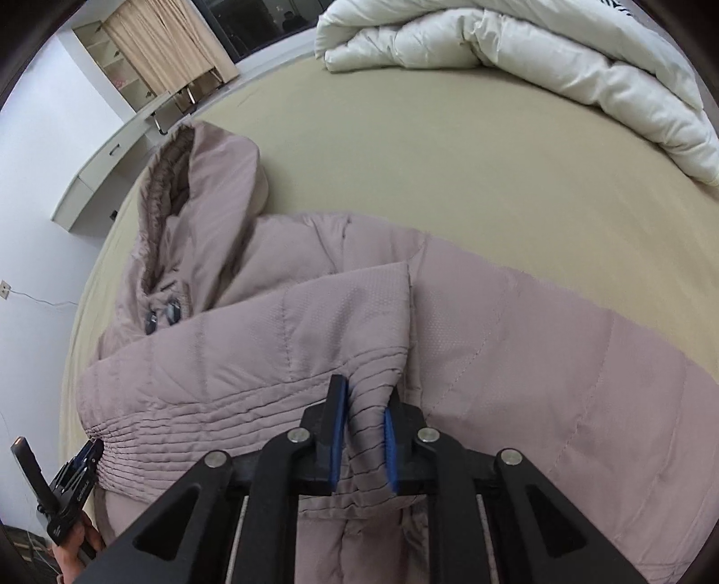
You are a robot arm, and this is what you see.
Operator: Not the pixel distance, the real one: how far is the spot at pixel (373, 304) from the spot at pixel (307, 422) (cm)? Just the number.
Robot: 6.3
Operator: What's the length of the vector from the spot at pixel (229, 142) to the spot at pixel (494, 180) (cm)? Just the number.
Robot: 27.4
Operator: Identify the one closer to the camera: the spot at pixel (237, 213) or the spot at pixel (307, 422).
Robot: spot at pixel (307, 422)
Operator: Say the depth of the spot at pixel (386, 512). Use cm. Just the number.
Robot: 9.5
Operator: Is the spot at pixel (472, 286) more distant from the camera than 20 cm? Reply YES or NO.
Robot: NO.
Operator: Compute the norm of the vector from the spot at pixel (386, 512) to the spot at pixel (237, 213). Use cm. Just the number.
Robot: 21.1
Operator: please estimate depth for the spot at pixel (494, 180)
Use cm. Just the number.
Robot: 19.1
Operator: In this picture, how far from the camera is the spot at pixel (373, 304) (cm)? Just the number.
Robot: 12.9
